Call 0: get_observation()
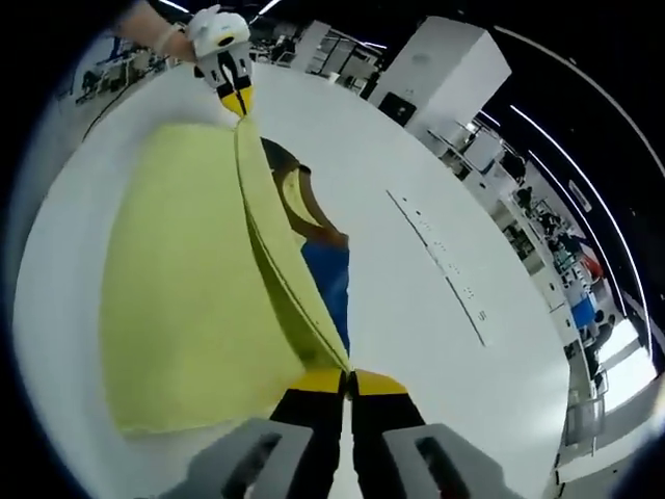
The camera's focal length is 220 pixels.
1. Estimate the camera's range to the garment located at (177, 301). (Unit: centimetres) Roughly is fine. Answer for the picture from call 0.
11 cm
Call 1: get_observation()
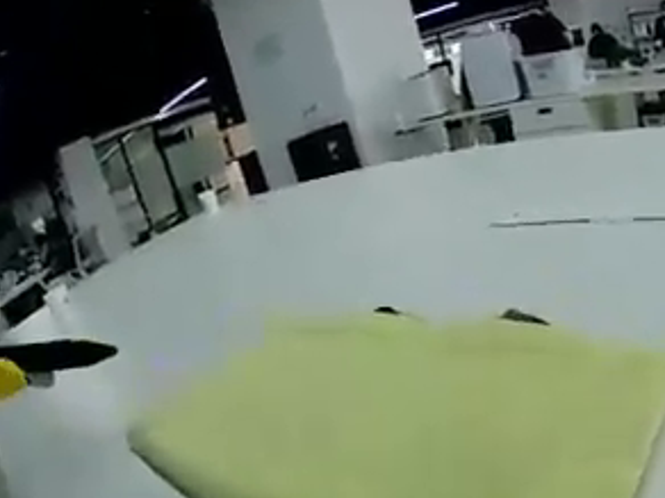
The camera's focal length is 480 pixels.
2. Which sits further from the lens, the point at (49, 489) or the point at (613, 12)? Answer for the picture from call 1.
The point at (613, 12)
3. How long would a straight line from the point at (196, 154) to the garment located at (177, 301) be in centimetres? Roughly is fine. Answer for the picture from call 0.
18 cm
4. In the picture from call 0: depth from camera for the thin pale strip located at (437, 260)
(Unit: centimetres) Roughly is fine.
29 cm
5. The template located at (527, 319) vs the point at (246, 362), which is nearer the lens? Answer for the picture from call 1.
The template located at (527, 319)
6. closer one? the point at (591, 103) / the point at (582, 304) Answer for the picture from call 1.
The point at (582, 304)
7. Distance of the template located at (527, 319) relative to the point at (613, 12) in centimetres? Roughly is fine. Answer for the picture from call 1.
664 cm
